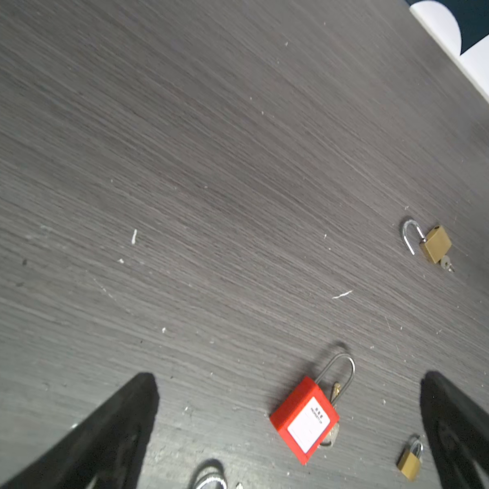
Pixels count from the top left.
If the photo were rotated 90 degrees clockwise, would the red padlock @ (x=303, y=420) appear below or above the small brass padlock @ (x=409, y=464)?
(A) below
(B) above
B
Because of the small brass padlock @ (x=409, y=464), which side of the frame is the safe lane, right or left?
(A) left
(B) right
A
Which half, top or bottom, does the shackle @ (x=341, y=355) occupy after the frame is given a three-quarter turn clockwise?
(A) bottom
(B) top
B
